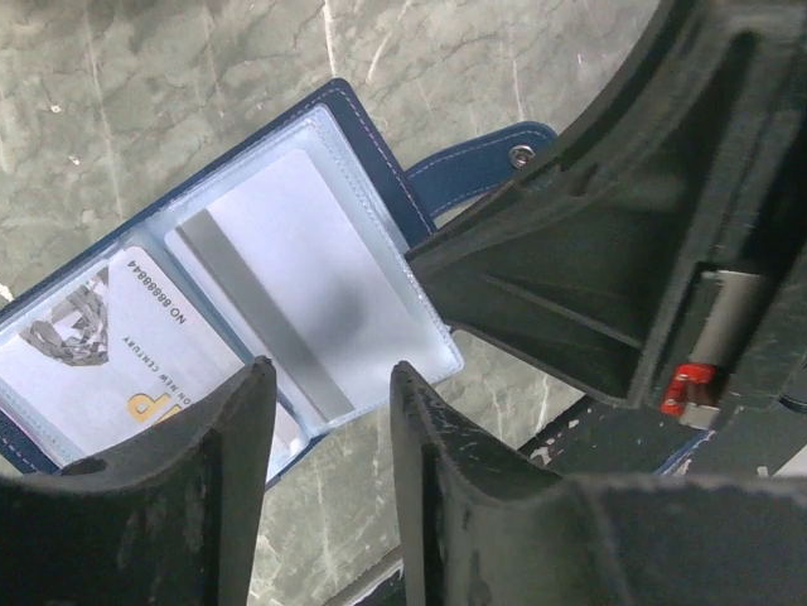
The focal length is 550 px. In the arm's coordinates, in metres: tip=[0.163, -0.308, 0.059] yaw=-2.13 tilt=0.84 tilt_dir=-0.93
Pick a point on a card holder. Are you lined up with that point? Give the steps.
Card holder: pixel (254, 268)
Spot straight below the gripper: (292, 344)
Error right in the image ≈ -0.013 m
Error up in the image ≈ 0.026 m
Image right, in the arm's axes = (cos(yaw), sin(yaw)) = (cos(-2.13), sin(-2.13)) = (-0.531, -0.848)
Image up, in the arm's axes = (-sin(yaw), cos(yaw)) = (0.848, -0.531)
Move = error right × image right + error up × image up = -0.013 × (-0.531, -0.848) + 0.026 × (0.848, -0.531) = (0.029, -0.003) m
New position = tip + move = (0.163, -0.308) + (0.029, -0.003) = (0.192, -0.311) m
Distance to move = √(0.029² + (-0.003)²) = 0.029 m
Lined up (within 0.02 m)? 0.029 ≥ 0.02, so no
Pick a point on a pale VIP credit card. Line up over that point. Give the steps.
Pale VIP credit card: pixel (116, 356)
Spot straight below the gripper: (292, 344)
Error right in the image ≈ -0.055 m
Error up in the image ≈ 0.000 m
Image right, in the arm's axes = (cos(yaw), sin(yaw)) = (cos(-2.13), sin(-2.13)) = (-0.531, -0.848)
Image up, in the arm's axes = (-sin(yaw), cos(yaw)) = (0.848, -0.531)
Move = error right × image right + error up × image up = -0.055 × (-0.531, -0.848) + 0.000 × (0.848, -0.531) = (0.029, 0.047) m
New position = tip + move = (0.163, -0.308) + (0.029, 0.047) = (0.192, -0.261) m
Distance to move = √(0.029² + 0.047²) = 0.055 m
Lined up already (within 0.02 m)? 0.055 ≥ 0.02, so no
